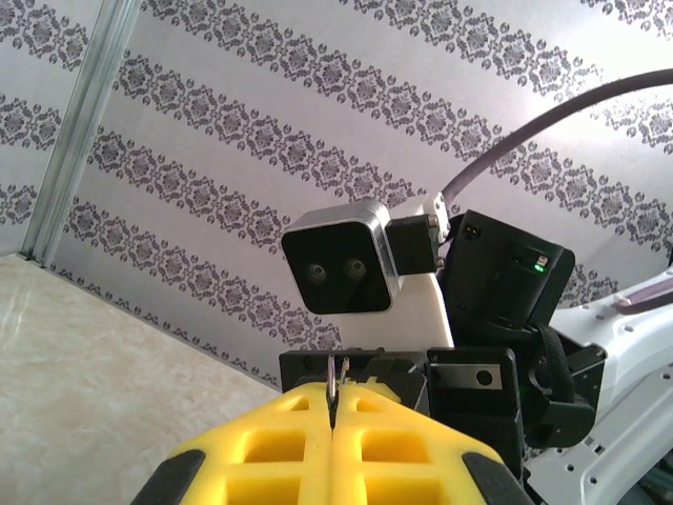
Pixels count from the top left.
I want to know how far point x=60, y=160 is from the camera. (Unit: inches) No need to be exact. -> 27 in
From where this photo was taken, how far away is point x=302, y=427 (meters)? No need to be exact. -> 0.07 m
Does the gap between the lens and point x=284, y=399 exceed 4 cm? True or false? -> true
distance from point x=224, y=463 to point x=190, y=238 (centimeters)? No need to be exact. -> 69 cm
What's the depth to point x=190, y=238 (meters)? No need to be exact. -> 0.72 m
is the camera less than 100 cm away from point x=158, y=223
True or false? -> true
